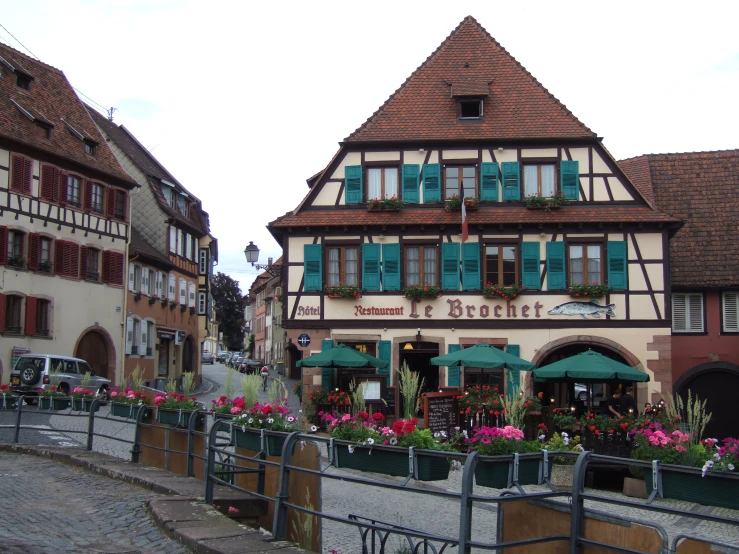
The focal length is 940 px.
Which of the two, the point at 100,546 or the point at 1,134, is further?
the point at 1,134

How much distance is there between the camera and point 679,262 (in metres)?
29.9

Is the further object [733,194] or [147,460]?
[733,194]

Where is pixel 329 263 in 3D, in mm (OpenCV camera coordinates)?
(-1120, -378, 26422)

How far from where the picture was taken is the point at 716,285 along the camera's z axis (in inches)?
1145

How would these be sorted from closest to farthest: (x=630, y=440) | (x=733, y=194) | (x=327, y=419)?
(x=327, y=419) < (x=630, y=440) < (x=733, y=194)

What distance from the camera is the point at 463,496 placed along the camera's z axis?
5.74 meters

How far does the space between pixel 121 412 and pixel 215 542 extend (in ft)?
24.6

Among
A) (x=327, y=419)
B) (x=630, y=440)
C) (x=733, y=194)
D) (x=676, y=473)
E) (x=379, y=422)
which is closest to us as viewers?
(x=676, y=473)

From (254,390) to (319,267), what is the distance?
14712 millimetres

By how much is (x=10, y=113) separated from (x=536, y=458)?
29.6 metres

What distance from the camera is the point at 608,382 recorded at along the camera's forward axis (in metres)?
23.7

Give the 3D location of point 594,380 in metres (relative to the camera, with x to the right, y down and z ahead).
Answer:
(5.04, 2.32, 21.14)

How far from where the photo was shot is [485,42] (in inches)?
1151

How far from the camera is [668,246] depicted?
2591 cm

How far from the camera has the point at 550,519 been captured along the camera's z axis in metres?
5.82

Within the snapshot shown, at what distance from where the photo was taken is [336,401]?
71.8 feet

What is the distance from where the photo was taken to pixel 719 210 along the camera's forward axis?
31.1m

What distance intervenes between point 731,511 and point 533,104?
21.2m

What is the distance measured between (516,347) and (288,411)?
16517 millimetres

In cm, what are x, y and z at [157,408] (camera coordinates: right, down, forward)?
(-285, 177, 1270)

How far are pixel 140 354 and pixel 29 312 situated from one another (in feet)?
25.7
